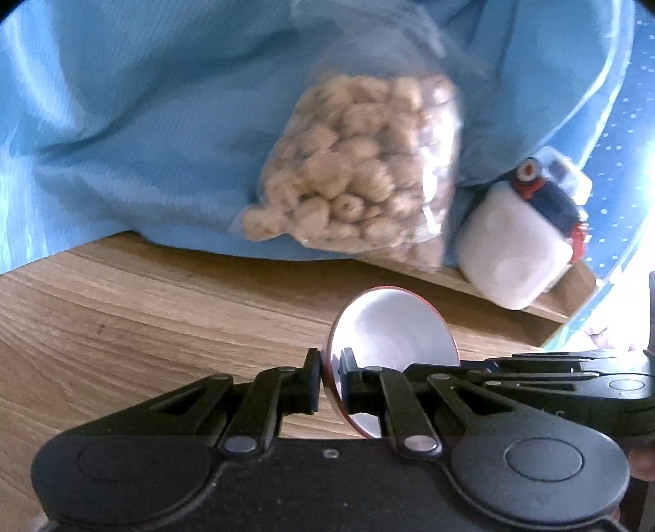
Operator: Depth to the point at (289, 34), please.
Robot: Estimated at 19.1 cm.
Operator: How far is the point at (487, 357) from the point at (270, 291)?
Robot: I get 25.6 cm.
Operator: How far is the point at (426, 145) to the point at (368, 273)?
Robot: Looks like 19.0 cm.
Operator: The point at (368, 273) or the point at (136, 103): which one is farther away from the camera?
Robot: It's the point at (368, 273).
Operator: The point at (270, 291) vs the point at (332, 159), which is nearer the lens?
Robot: The point at (332, 159) is nearer.
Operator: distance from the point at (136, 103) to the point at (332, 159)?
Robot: About 18.8 cm.
